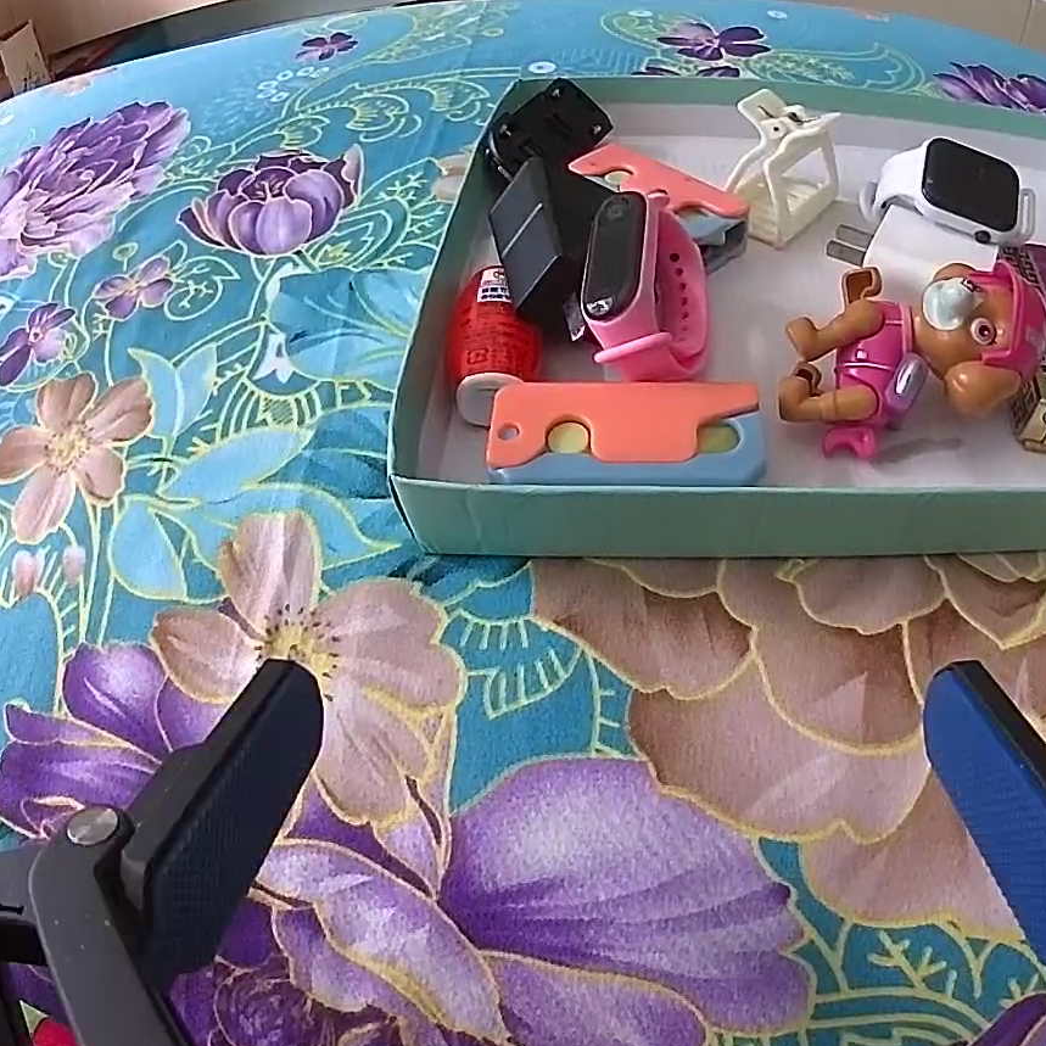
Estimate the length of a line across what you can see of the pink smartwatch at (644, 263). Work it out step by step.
Actual size ≈ 5.2 cm
Edge pixels: (644, 195), (644, 381)
Apparent size = 381 − 195 = 186 px
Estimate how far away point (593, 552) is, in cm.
18.3
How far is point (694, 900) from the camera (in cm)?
13.3
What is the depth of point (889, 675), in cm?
16.4
